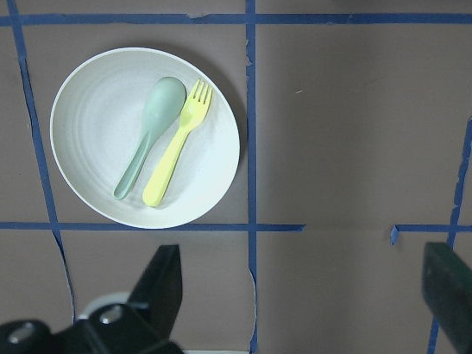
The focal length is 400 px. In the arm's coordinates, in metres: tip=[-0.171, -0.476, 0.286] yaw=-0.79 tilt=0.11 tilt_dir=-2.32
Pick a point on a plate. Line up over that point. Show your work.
Plate: at (92, 138)
Where the gripper would land: (287, 105)
Error right in the picture ≈ -0.213 m
Error up in the picture ≈ -0.033 m
Picture right, in the arm's axes = (cos(yaw), sin(yaw)) = (cos(-0.79), sin(-0.79)) = (0.704, -0.710)
Picture up, in the arm's axes = (-sin(yaw), cos(yaw)) = (0.710, 0.704)
Move = error right × picture right + error up × picture up = -0.213 × (0.704, -0.710) + (-0.033) × (0.710, 0.704) = (-0.173, 0.128) m
Target = tip + move = (-0.171, -0.476) + (-0.173, 0.128) = (-0.344, -0.348) m
Length of the move = √((-0.173)² + 0.128²) = 0.215 m
Lined up before the move (within 0.02 m)? 0.215 ≥ 0.02, so no
